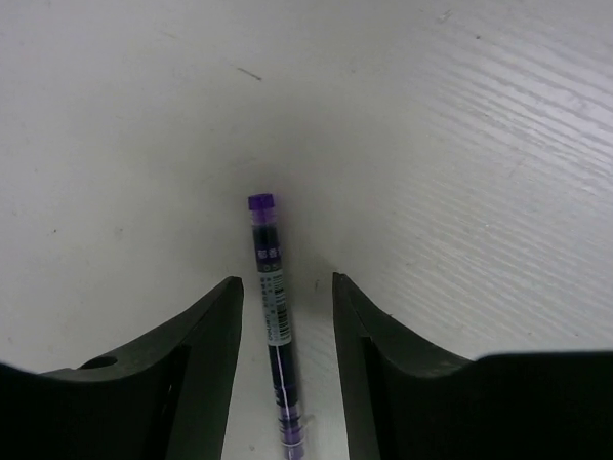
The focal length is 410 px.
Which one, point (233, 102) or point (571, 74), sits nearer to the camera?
point (571, 74)

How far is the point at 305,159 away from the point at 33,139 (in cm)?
12.0

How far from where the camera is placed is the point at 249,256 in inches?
6.25

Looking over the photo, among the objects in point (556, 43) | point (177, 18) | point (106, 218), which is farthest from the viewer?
point (106, 218)

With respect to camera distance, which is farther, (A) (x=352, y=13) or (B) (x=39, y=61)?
(B) (x=39, y=61)

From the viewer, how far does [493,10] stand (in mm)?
123

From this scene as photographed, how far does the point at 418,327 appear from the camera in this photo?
5.88 inches

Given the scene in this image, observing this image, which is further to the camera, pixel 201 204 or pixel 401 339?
pixel 201 204

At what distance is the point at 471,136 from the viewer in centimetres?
13.2

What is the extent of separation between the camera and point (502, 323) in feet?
0.466

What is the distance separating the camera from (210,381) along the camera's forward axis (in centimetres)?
9.4

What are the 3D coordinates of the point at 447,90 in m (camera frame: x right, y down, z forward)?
(0.045, -0.045, 0.131)

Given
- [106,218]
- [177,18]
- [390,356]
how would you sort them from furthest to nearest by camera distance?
1. [106,218]
2. [177,18]
3. [390,356]

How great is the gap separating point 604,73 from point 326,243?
101mm

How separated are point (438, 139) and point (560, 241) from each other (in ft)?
0.171

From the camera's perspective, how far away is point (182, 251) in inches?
6.49

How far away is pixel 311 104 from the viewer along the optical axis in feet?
0.463

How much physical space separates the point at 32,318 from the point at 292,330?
13.1 centimetres

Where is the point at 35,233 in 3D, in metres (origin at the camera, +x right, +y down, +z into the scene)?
(-0.123, 0.002, 0.181)

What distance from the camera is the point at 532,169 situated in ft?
0.426

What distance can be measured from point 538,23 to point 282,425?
0.557 ft

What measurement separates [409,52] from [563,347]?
112 mm

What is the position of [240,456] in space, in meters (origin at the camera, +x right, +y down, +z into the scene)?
(-0.030, 0.102, 0.180)
